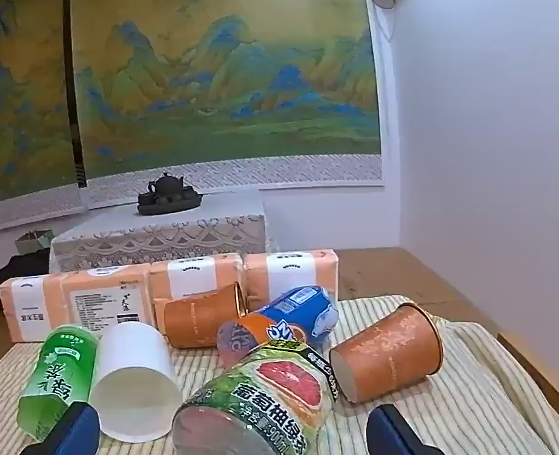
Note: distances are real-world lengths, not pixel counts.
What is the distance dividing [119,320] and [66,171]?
61.46 inches

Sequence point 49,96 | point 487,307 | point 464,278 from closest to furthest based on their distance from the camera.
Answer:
point 487,307 → point 464,278 → point 49,96

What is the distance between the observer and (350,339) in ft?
0.996

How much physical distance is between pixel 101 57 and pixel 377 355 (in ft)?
6.092

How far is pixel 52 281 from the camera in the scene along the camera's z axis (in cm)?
40.5

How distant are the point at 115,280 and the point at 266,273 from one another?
0.590 feet

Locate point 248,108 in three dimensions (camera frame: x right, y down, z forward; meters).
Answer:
(-0.134, -0.567, 1.706)

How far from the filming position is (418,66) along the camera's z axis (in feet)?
4.749

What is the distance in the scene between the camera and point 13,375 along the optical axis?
32.8 centimetres

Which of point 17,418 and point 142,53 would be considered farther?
point 142,53

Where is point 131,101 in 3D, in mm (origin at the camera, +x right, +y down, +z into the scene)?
(-685, -640, 1641)

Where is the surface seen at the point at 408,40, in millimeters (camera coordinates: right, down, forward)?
(597, -869, 1482)

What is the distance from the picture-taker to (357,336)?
30.5cm

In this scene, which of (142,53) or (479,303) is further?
(142,53)

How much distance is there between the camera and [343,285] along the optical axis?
4.628 ft

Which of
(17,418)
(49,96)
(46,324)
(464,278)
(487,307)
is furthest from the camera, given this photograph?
(49,96)

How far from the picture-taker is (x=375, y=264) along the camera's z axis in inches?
64.41

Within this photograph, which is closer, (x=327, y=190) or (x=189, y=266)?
(x=189, y=266)

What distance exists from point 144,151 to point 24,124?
0.694 meters

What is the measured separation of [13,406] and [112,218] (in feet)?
3.786

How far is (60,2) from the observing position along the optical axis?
57.10 inches

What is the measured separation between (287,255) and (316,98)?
56.84 inches

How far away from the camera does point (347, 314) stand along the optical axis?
1.524 ft
